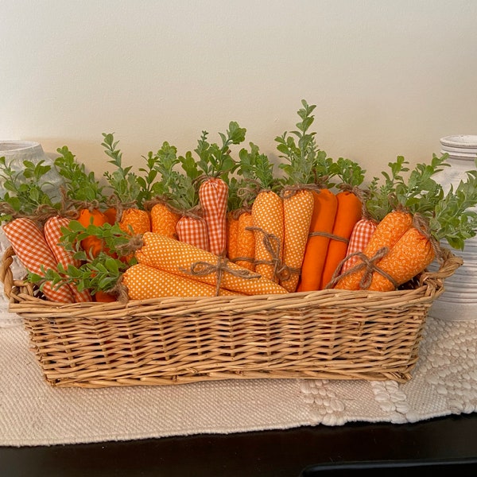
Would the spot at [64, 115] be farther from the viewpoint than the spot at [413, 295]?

Yes.

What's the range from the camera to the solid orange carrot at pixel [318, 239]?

0.858 m.

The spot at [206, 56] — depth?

0.938 m.

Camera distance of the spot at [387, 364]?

0.803 m.

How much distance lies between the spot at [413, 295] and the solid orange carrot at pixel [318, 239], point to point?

0.149 m.

